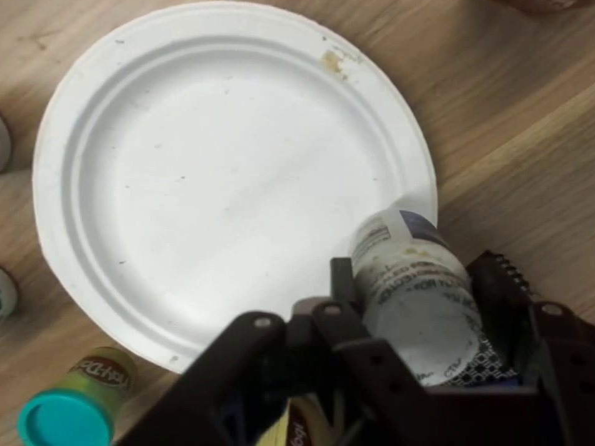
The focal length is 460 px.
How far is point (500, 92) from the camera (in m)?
0.245
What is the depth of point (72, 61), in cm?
24.3
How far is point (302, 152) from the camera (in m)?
0.254
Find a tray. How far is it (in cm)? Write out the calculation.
Pixel: (229, 177)
Edges: (48, 264), (377, 67)
Apparent span = √((377 - 48)² + (264 - 67)²) = 383 px
Real span ≈ 21.0 cm
Distance from the camera = focal length × real span / apparent span = 460 × 21.0 / 383 = 25.2 cm
